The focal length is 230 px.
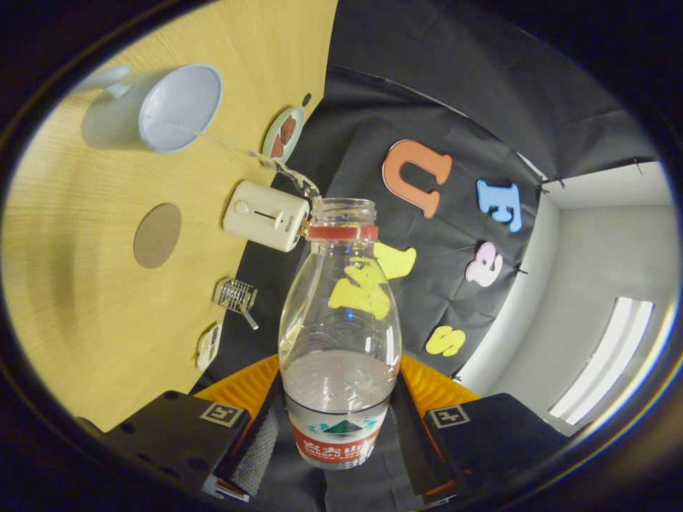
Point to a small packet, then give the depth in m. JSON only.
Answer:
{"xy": [208, 346], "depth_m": 0.531}

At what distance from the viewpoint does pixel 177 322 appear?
35.0cm

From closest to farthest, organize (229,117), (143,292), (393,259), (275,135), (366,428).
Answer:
(366,428)
(143,292)
(229,117)
(275,135)
(393,259)

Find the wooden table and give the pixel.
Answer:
(83, 313)

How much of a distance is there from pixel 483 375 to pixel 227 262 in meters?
1.81

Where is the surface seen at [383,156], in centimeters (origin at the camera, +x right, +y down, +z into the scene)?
(15.9, -43.7, 81.1)

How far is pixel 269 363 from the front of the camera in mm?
117

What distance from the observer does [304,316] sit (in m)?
0.10

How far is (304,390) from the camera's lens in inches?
3.51

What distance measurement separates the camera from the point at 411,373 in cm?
10.3

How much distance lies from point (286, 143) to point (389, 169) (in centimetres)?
43.5

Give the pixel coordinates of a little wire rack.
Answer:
(235, 294)

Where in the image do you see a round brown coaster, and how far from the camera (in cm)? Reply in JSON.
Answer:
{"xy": [157, 235], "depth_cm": 22.9}

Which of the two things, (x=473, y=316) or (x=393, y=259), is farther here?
(x=473, y=316)

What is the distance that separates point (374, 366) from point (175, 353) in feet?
1.56

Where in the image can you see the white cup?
(161, 107)

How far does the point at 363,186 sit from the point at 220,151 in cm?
59.2

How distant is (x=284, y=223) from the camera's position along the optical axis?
441mm

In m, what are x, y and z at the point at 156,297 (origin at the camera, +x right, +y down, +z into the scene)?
(-0.275, 0.068, 0.262)

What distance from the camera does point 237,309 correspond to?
1.834 feet

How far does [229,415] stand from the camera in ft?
0.19

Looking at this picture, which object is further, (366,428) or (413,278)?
(413,278)

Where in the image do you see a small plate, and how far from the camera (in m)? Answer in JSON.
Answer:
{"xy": [283, 134], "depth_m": 0.494}
